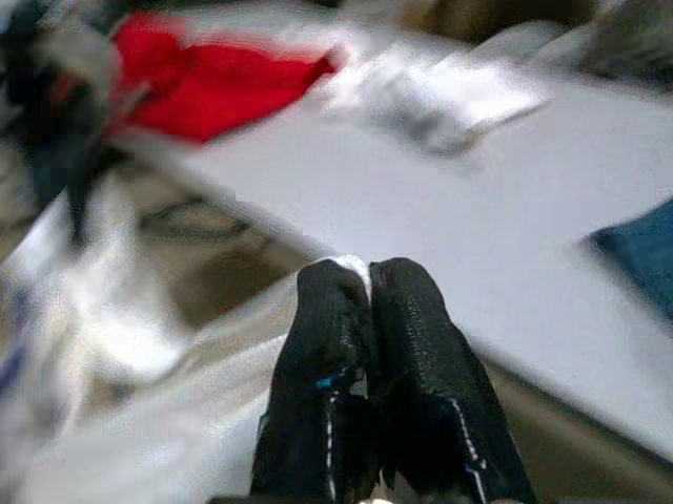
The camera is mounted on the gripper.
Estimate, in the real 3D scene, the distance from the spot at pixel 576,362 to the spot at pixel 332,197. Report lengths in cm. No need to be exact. Approx. 23 cm
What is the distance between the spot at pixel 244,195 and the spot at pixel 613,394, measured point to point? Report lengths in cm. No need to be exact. Approx. 31 cm
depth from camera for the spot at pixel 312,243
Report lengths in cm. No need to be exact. Approx. 34 cm
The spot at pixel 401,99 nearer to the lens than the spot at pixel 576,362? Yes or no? No
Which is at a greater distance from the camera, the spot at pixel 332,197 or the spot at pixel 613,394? The spot at pixel 332,197
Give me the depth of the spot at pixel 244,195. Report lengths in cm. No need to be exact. Approx. 39 cm
